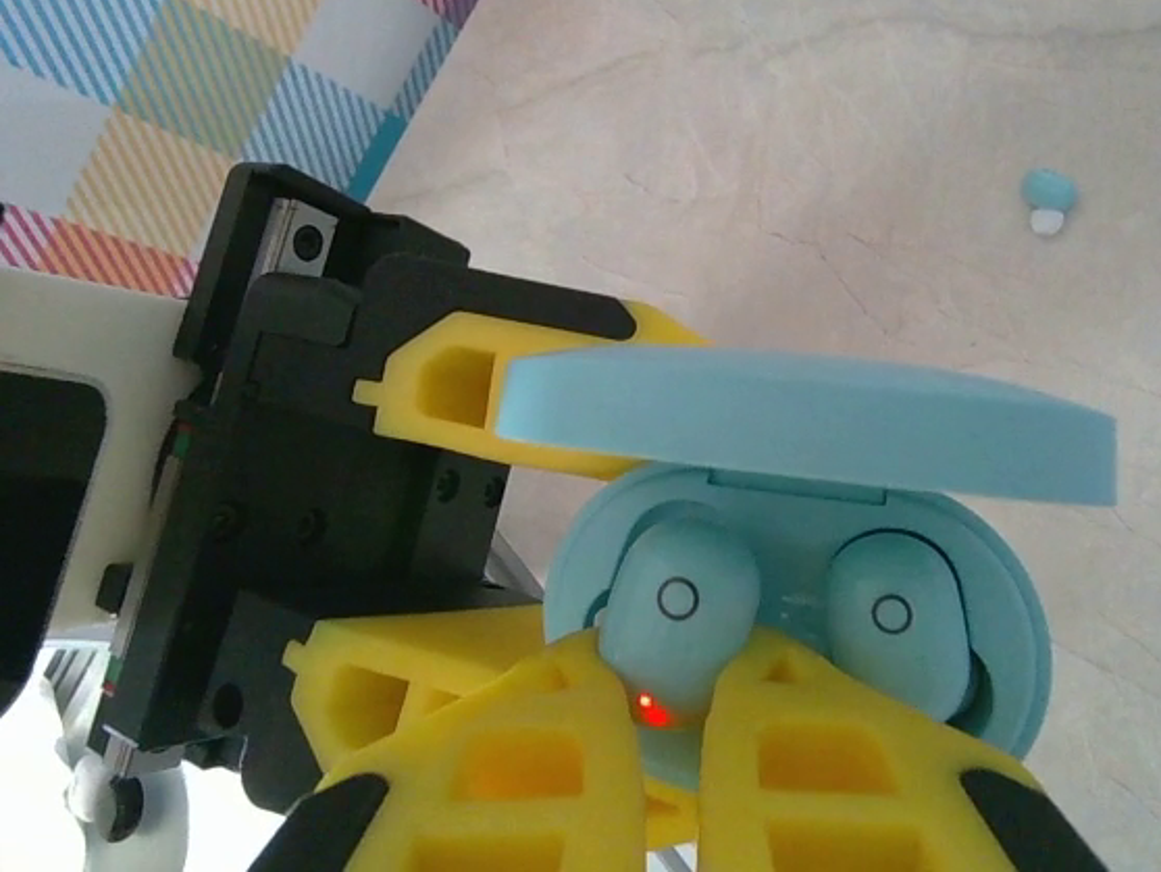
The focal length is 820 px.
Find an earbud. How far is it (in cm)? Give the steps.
Position in the image: (895, 600)
Edge pixels: (828, 629), (965, 624)
Apparent size = sqrt((965 - 828)**2 + (629 - 624)**2) = 137 px
Physical size ~ 1.4 cm
Depth = focal length * physical size / apparent size = 820 * 1.4 / 137 = 8.4 cm
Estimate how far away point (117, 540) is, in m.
0.122
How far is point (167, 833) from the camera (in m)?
0.606
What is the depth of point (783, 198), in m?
0.413
